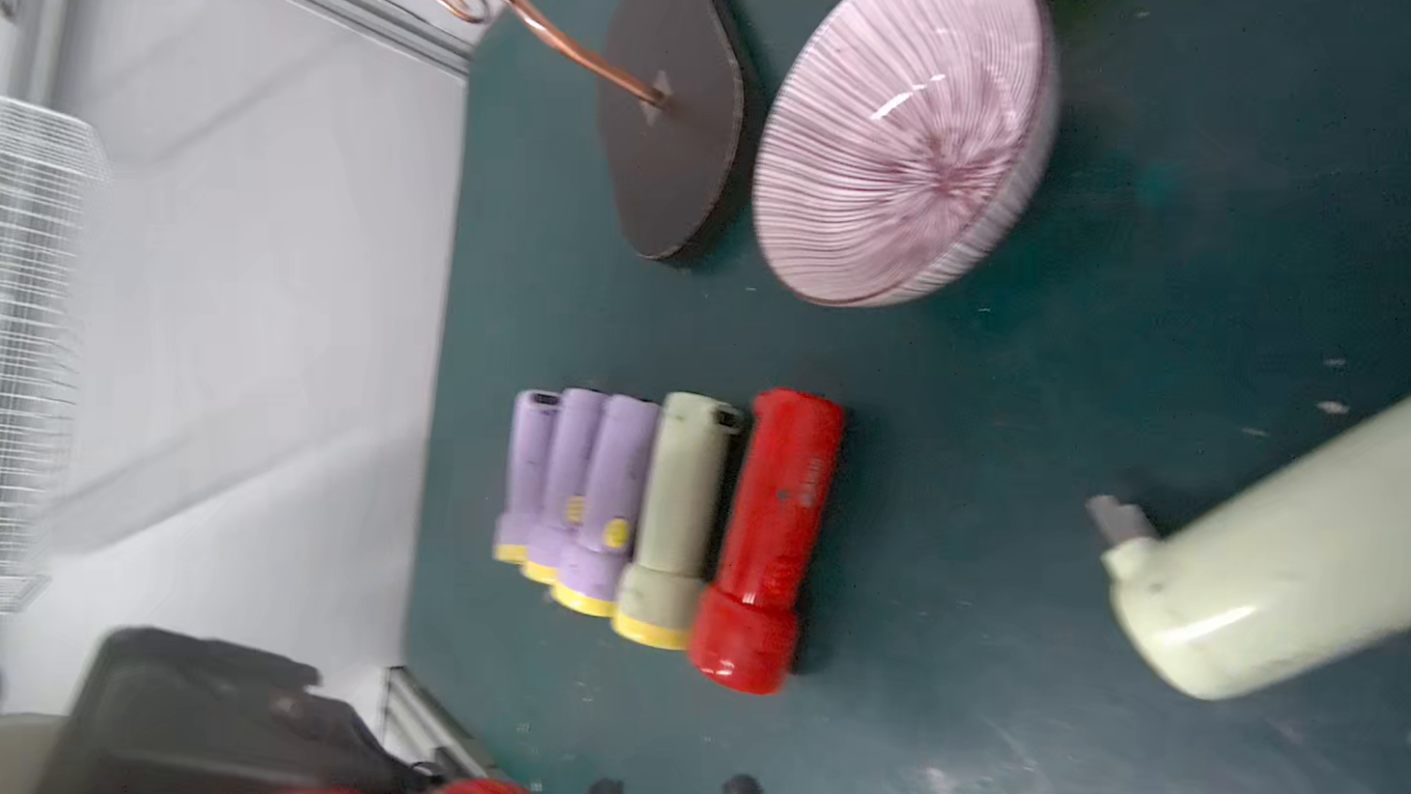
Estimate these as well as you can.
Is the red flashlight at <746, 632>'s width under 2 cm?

Nope

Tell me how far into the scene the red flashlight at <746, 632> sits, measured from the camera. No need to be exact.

Somewhere near 11 in.

